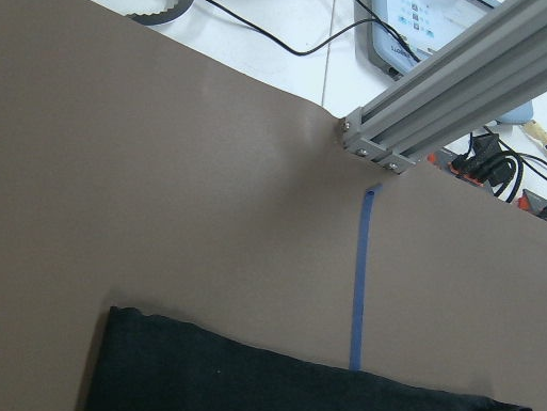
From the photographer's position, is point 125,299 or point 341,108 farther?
point 341,108

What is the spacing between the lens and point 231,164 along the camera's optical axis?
0.367 meters

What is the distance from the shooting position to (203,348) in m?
0.309

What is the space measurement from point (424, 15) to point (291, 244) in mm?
478

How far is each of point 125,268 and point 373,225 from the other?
8.29 inches

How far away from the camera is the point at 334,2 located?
652mm

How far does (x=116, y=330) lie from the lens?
0.935 feet

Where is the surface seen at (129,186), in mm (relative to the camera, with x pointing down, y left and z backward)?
(-13, 94, -323)

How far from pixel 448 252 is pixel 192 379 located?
0.872ft

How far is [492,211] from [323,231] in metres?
0.215

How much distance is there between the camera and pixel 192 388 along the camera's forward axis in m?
0.298

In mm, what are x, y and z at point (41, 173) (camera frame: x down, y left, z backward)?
(-19, 140, -297)

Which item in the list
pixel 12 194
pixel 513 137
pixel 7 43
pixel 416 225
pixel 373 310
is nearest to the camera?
pixel 12 194

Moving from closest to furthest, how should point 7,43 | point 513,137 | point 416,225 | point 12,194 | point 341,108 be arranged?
point 12,194, point 7,43, point 416,225, point 341,108, point 513,137

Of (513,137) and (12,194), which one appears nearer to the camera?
(12,194)

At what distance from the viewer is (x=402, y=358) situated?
389mm

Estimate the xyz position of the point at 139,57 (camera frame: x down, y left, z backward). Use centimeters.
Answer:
(-10.7, 9.7, -35.8)

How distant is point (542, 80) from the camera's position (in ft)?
1.065

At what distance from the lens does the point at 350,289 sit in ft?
1.262

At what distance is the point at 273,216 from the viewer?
37.1cm

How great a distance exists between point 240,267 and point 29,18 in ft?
0.710

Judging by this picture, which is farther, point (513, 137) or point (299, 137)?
point (513, 137)

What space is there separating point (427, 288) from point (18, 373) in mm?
315
